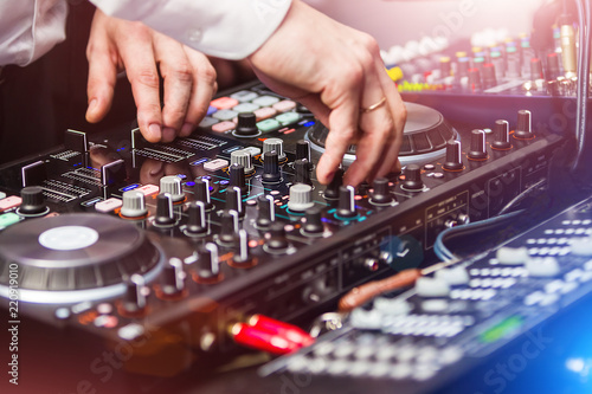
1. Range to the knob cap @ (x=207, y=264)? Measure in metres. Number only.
0.694
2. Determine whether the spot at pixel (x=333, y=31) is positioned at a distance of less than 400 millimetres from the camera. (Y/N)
N
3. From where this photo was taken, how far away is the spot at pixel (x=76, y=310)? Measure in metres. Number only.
0.670
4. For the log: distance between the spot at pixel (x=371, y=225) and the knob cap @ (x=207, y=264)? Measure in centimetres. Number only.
11.9
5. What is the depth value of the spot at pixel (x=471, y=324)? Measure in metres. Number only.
0.651
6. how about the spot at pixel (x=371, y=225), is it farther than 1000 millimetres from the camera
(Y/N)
N
